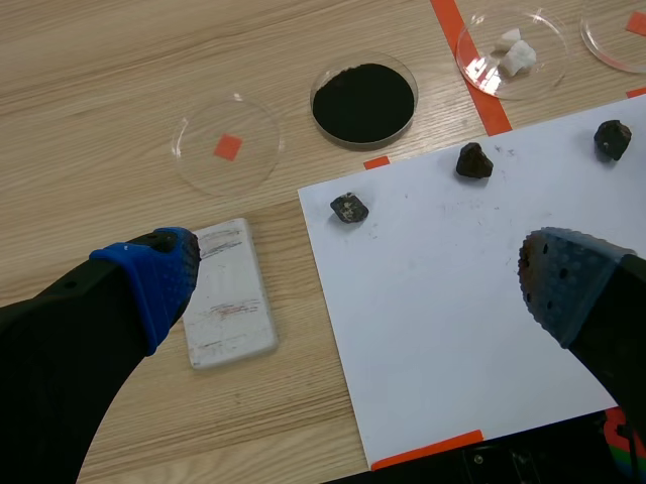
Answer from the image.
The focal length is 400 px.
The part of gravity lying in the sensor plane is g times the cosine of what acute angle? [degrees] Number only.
72
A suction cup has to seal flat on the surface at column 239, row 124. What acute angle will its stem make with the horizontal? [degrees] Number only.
90
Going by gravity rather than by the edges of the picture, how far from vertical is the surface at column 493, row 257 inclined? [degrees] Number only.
90
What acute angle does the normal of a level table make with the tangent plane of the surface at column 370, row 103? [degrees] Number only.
88
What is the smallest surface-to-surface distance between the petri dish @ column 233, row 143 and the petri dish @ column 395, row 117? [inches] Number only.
1
